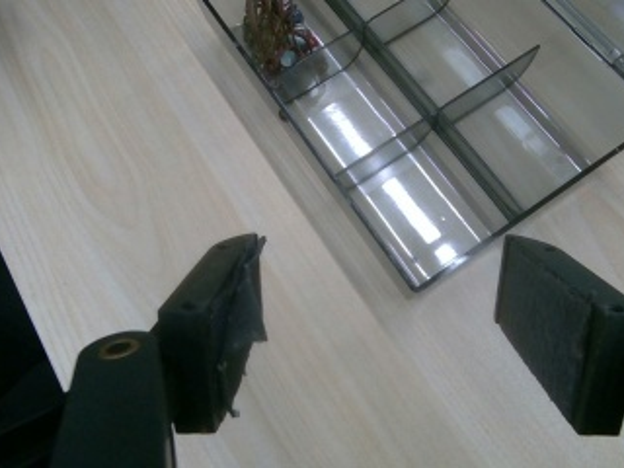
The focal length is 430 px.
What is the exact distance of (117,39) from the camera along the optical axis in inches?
9.73

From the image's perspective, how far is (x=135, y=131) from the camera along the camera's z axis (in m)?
0.231

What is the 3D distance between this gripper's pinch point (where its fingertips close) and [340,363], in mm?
93

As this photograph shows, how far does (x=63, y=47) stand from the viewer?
0.250 metres

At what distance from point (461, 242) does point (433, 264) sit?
0.017 meters

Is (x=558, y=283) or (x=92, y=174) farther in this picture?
(x=92, y=174)

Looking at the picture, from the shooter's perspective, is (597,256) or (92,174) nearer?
(597,256)

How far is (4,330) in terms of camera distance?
0.302m

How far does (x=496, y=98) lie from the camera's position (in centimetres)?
20.9

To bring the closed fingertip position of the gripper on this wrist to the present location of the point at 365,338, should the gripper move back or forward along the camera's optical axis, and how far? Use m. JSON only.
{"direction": "forward", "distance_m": 0.078}

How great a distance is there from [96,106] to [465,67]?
0.199 meters

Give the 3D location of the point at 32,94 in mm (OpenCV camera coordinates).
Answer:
(-154, -77, 244)

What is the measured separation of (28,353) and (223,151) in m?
0.206

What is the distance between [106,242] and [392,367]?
0.151m

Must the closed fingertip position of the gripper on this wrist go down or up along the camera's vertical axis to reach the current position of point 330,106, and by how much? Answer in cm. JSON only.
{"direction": "up", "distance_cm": 7.3}

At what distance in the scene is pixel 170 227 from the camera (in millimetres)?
215

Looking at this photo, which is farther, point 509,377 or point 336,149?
point 336,149

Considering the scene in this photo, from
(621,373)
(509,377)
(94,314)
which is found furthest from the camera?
(94,314)

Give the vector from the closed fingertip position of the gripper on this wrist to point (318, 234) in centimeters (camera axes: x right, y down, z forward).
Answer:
(-1.3, -0.6, 9.3)

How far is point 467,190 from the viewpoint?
20.0cm

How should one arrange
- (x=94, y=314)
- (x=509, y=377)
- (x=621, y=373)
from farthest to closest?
(x=94, y=314), (x=509, y=377), (x=621, y=373)

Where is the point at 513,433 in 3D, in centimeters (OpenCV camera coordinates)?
(8.5, 8.5, 17.3)

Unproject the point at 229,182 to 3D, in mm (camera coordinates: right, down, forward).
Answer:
(-41, -26, 217)

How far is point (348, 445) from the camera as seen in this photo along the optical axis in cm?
18.0

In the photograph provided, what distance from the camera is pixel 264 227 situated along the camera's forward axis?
0.209 metres

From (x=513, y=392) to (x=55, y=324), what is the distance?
0.213 metres
